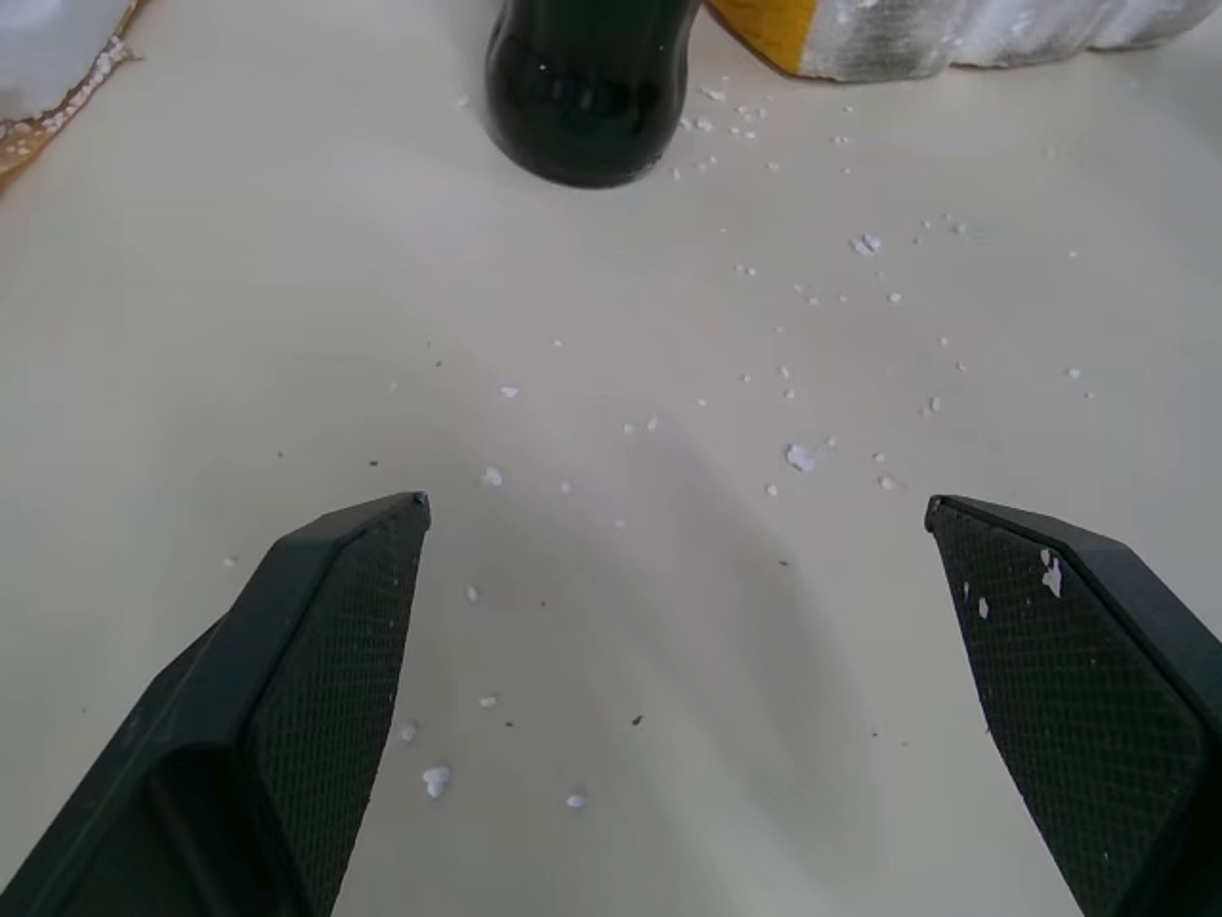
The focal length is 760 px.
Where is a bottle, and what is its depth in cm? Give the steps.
Pixel: (587, 75)
Opposite edges: (487, 93), (684, 93)
Span in the image = 684 - 487 = 197 px
Actual span ≈ 5.4 cm
Depth = focal length * actual span / span in the image = 760 * 5.4 / 197 = 20.8 cm
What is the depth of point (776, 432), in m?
0.19
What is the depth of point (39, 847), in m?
0.05
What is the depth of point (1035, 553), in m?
0.08
